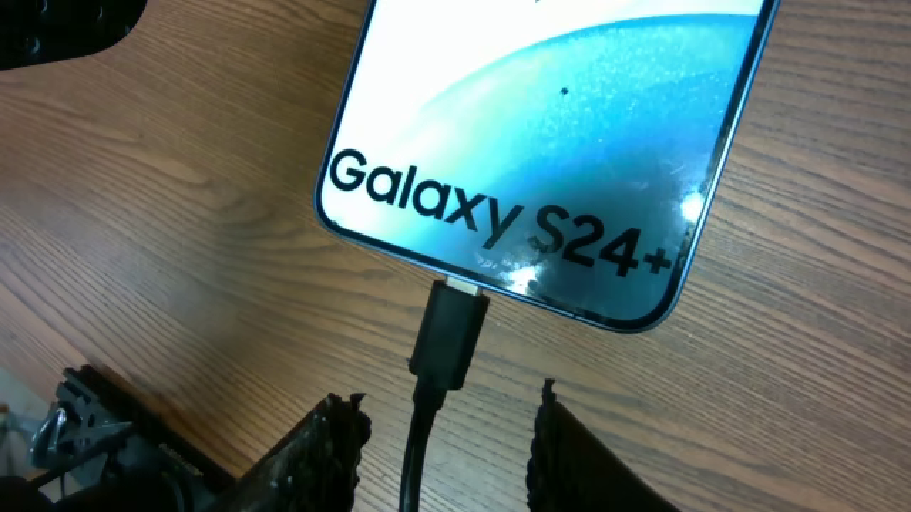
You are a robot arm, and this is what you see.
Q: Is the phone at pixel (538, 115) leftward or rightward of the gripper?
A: The phone at pixel (538, 115)? right.
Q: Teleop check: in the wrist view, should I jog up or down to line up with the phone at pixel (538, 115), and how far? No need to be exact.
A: Looks like 2 inches up.
